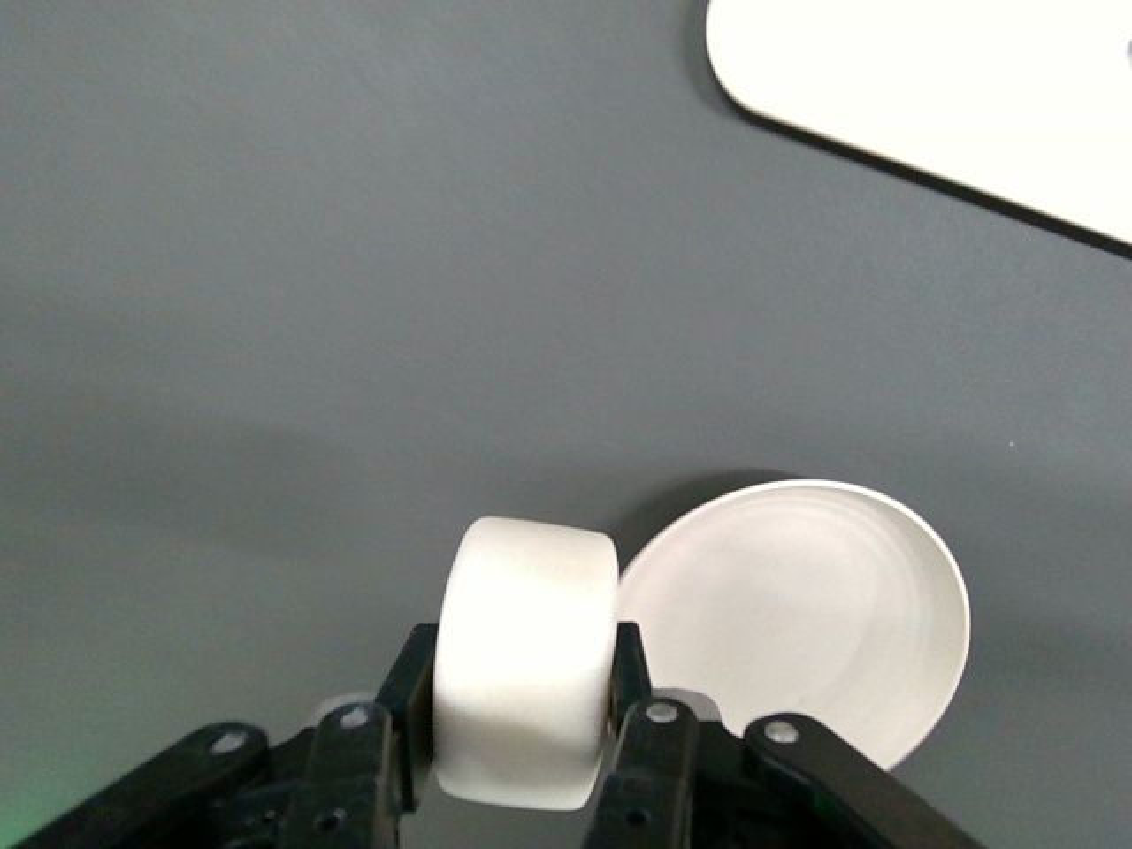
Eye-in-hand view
Whats the length of the small white bun
Report lengths in centimetres.
6.1
From this photo, how wide is the small white bun (centimetres)?
3.6
How far is the small white bun from me, looking through this camera (centimetres)?
13.8
